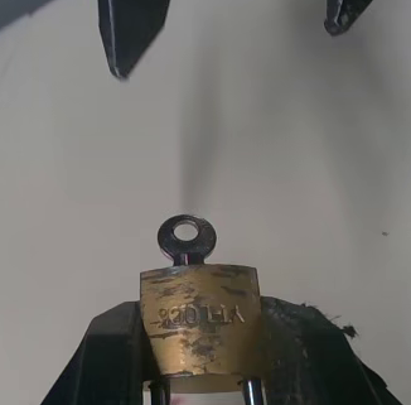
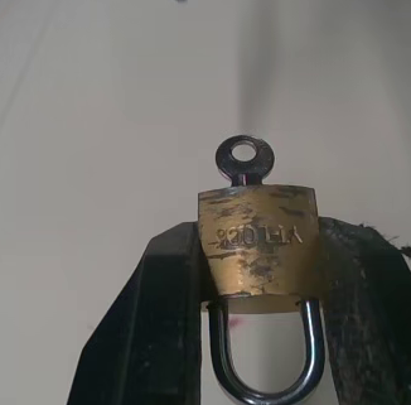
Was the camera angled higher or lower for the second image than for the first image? lower
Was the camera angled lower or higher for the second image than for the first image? lower
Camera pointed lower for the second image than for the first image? yes
